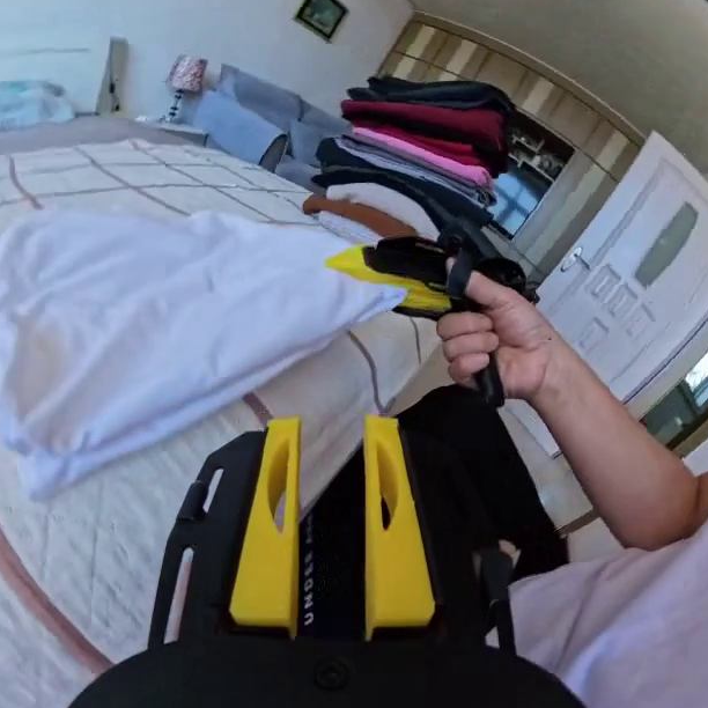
Question: Which object has the greater depth, the spot at (199, 432) or the spot at (454, 150)?
Answer: the spot at (454, 150)

Question: Find the depth of the spot at (50, 389). Answer in m.
Answer: ~0.134 m

Question: Is the spot at (119, 628) nearer the camera than the spot at (343, 626) is? Yes or no?
Answer: yes

